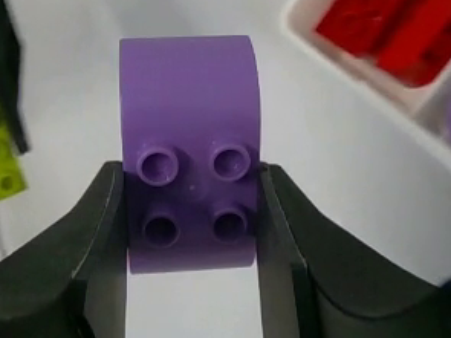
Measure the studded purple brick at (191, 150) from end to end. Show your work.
True size ~ 5.5 cm
Opposite edges: (188, 38), (195, 268)
Size in pixels = sqrt((195 - 188)**2 + (268 - 38)**2) = 230 px
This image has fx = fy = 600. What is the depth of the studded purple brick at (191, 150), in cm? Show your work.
Distance from the camera = focal length * true size / size in pixels = 600 * 5.5 / 230 = 14.3 cm
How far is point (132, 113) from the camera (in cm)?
13.3
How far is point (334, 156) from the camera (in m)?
0.378
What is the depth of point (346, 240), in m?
0.095
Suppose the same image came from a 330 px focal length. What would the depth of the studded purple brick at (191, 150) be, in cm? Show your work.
Distance from the camera = focal length * true size / size in pixels = 330 * 5.5 / 230 = 7.9 cm
